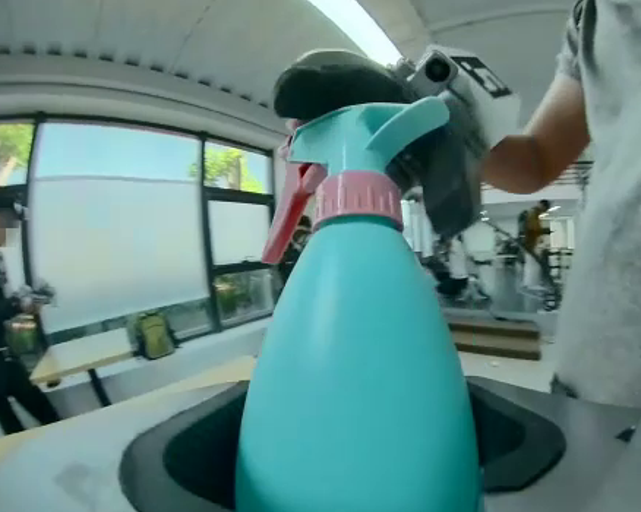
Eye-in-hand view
**What is the true 3D distance from the surface at (223, 329) to the surface at (201, 132)? (Unit: feet) Roughly is fine. Format: JSON**
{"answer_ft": 7}

**The surface at (239, 145) is how far from the surface at (242, 280)? (Unit: feet) Roughly is fine. Format: JSON**
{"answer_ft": 6}

**Estimate how far from the lens the surface at (242, 280) is. (Unit: feet) Roughly is fine. Format: JSON**
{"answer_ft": 9}

**For this image, determine the depth of the surface at (223, 329). (Unit: feet) Roughly is fine. Format: JSON**
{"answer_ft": 8}

**depth of the surface at (199, 269)
(Unit: feet) Roughly is fine. Format: JSON**
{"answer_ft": 8}

**Range to the surface at (201, 132)? (Unit: feet) Roughly is fine. Format: JSON**
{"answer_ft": 7}

**How far off is the surface at (199, 269) from the surface at (529, 309)? (Unit: feet) Roughly is fine. Format: JSON**
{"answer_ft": 13}

